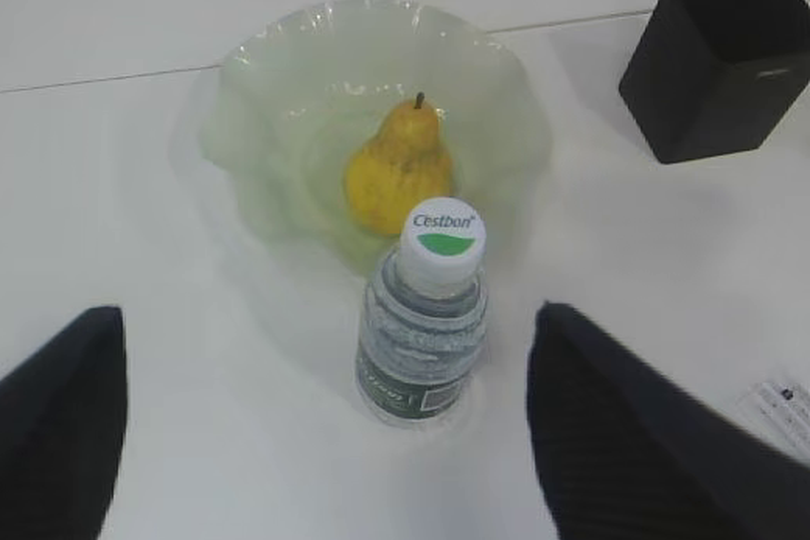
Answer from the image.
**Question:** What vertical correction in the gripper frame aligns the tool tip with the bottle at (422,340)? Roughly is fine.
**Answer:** 12 centimeters down

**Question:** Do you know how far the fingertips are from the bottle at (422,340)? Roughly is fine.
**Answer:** approx. 22 centimeters

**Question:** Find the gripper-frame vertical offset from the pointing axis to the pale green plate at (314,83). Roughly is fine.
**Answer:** 7 centimeters down

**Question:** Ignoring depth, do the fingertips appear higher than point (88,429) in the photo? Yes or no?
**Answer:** yes

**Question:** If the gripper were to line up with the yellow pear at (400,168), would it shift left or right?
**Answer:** right

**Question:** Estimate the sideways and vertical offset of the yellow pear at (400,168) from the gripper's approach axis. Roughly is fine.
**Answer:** 5 centimeters right; 9 centimeters down

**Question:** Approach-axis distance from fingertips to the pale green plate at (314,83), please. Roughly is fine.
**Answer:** approx. 43 centimeters

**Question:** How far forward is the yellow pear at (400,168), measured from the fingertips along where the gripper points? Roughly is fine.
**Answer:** approx. 31 centimeters

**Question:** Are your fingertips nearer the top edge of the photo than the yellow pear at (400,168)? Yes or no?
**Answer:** no

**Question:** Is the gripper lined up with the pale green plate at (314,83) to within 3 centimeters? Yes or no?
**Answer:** no

